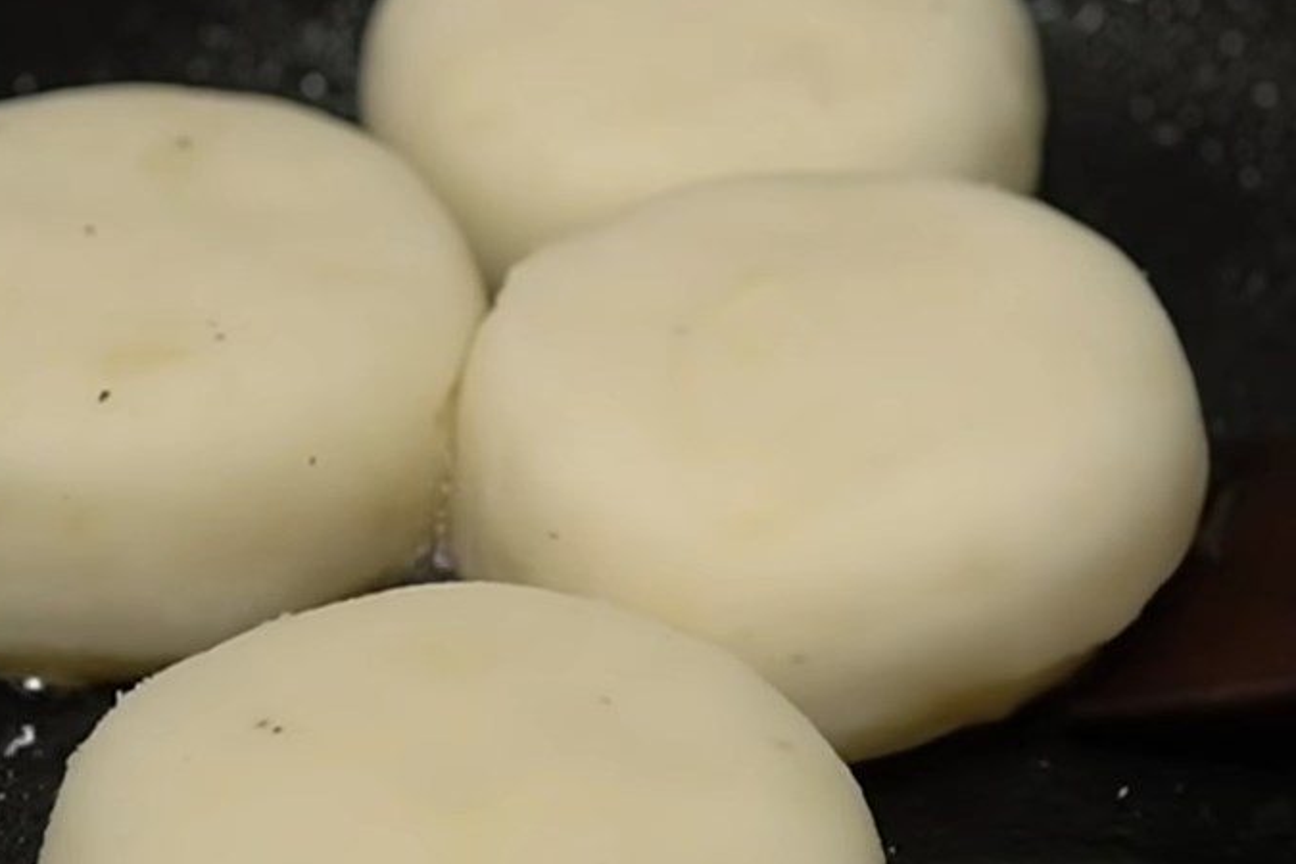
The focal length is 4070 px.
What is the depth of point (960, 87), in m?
0.452
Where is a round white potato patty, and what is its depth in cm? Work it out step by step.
Position in the image: (838, 438)
Edges: (463, 392), (1200, 484)
Span in the image = √((1200 − 463)² + (484 − 392)²) = 743 px
True span ≈ 7.4 cm
Depth = focal length × true span / span in the image = 4070 × 7.4 / 743 = 40.5 cm
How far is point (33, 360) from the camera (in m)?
0.412
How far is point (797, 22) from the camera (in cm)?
45.8
